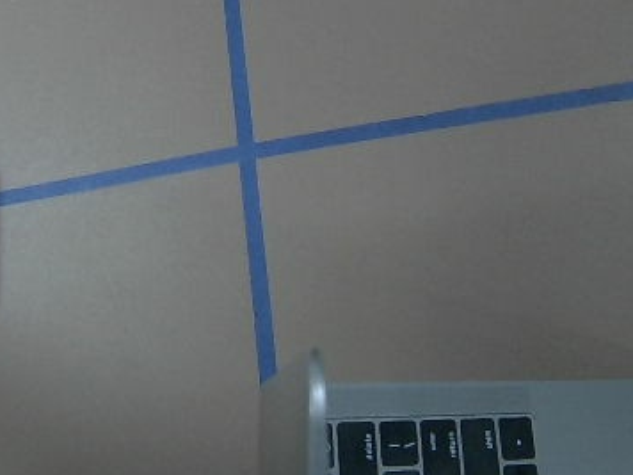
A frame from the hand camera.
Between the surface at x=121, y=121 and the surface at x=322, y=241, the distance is 14.8 cm.
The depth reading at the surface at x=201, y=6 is 50.9 cm.
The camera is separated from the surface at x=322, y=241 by 46.2 cm.
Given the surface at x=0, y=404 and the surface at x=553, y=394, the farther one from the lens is the surface at x=0, y=404.
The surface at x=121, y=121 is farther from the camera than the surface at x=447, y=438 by 13.0 cm.
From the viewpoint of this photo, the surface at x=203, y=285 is 46.7 cm away.
